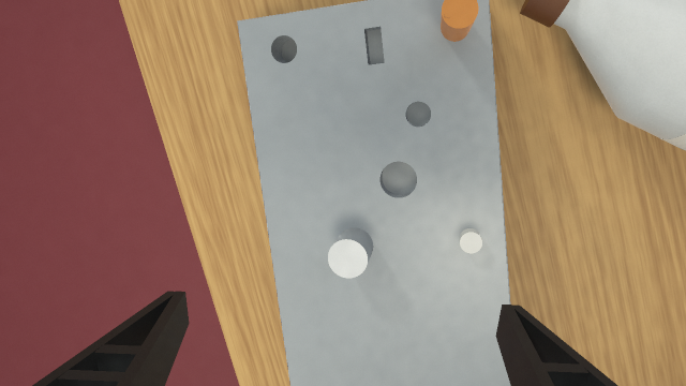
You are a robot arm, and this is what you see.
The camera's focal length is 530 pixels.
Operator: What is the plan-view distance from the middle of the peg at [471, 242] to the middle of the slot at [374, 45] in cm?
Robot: 9 cm
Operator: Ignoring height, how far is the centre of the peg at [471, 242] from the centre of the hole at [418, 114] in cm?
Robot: 6 cm
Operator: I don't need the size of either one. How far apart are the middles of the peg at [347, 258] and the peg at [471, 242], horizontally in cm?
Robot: 5 cm
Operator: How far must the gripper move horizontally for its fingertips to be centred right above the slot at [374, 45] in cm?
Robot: 7 cm
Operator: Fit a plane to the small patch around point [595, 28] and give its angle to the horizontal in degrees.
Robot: 49 deg
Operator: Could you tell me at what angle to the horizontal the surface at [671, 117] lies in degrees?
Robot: 56 deg
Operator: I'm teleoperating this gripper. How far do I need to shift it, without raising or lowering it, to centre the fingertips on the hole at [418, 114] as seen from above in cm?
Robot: 4 cm
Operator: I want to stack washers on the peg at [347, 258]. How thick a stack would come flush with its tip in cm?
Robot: 2 cm
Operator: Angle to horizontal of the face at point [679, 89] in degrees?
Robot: 35 deg
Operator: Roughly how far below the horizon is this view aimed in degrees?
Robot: 75 deg
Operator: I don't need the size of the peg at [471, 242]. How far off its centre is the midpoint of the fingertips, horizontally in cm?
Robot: 4 cm
